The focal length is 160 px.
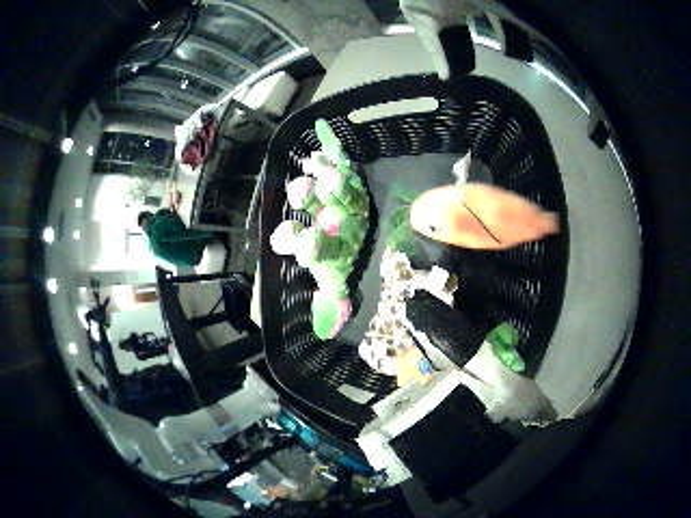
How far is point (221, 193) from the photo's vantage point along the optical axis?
1843 mm

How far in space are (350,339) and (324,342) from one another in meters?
0.047

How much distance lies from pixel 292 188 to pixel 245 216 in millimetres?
1670

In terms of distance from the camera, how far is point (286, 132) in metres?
0.175

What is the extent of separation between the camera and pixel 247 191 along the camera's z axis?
4.948 ft

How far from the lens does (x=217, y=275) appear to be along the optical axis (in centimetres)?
105.7

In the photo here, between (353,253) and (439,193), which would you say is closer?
(439,193)

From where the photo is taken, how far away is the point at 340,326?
0.757 feet

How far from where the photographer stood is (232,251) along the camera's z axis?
165.4cm

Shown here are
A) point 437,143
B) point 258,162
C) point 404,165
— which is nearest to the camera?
point 437,143

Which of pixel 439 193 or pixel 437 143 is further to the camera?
pixel 437 143

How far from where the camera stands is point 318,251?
15.0cm

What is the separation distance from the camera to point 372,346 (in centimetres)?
18.5

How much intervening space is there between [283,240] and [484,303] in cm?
27.3

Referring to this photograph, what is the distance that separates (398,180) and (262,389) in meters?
0.574

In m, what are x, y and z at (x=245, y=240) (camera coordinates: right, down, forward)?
(-1.002, -0.154, 1.511)

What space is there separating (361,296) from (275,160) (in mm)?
239

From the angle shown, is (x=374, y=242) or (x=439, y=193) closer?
(x=439, y=193)

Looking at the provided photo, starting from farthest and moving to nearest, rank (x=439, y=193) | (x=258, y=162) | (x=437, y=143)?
(x=258, y=162)
(x=437, y=143)
(x=439, y=193)

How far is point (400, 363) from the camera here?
15.0cm

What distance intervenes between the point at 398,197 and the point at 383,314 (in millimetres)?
172

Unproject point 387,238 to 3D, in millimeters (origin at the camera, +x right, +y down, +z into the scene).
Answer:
(67, -26, 240)

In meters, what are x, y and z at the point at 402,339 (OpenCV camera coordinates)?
(0.067, 0.095, 0.164)
